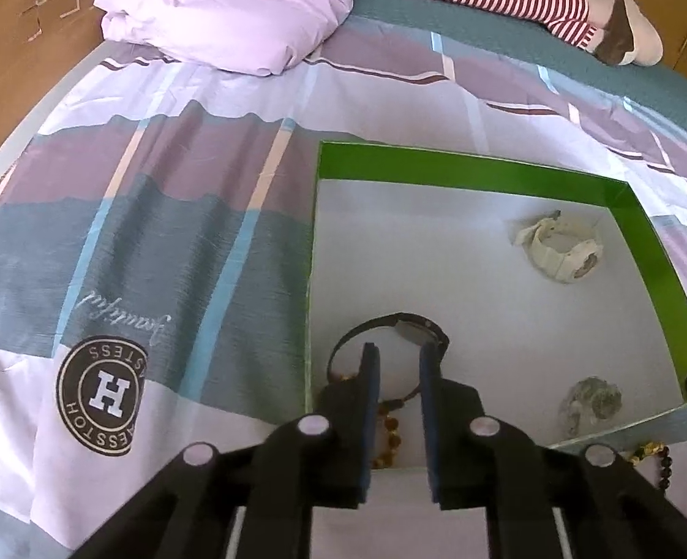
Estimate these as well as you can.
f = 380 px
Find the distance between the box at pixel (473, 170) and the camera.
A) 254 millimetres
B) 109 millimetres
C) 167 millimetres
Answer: A) 254 millimetres
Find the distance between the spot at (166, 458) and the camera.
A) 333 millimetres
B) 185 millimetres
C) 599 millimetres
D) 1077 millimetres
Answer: B) 185 millimetres
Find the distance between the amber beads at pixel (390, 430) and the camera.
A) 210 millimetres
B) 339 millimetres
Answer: A) 210 millimetres
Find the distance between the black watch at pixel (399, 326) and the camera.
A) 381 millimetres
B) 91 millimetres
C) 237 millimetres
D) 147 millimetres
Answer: C) 237 millimetres
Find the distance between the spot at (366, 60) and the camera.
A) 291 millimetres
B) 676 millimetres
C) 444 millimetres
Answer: C) 444 millimetres
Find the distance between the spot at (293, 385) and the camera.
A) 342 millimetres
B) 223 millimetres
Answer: B) 223 millimetres
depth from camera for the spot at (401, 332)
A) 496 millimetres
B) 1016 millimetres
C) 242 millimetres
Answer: C) 242 millimetres
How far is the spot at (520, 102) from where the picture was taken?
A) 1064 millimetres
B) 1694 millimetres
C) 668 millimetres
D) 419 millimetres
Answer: D) 419 millimetres
